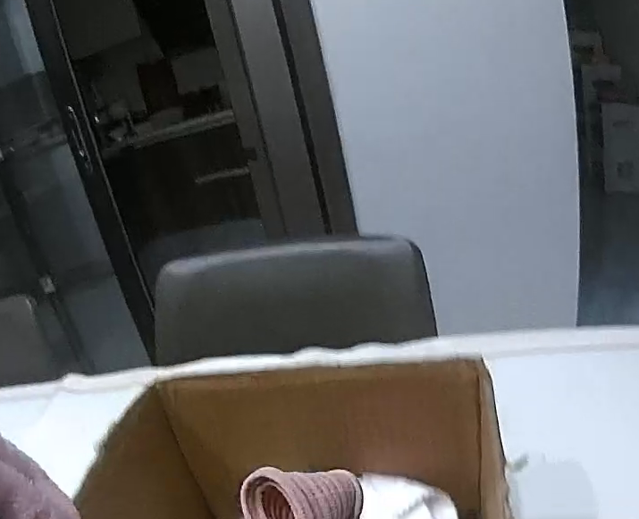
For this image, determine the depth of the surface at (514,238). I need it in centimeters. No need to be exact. 138 centimeters
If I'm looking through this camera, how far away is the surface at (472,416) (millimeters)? 331 millimeters
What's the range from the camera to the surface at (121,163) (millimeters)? 3409 millimeters
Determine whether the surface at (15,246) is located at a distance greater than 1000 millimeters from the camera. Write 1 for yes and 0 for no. 1
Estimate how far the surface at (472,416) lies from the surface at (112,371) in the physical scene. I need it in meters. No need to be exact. 1.81 meters
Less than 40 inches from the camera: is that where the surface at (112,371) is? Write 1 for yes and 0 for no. 0
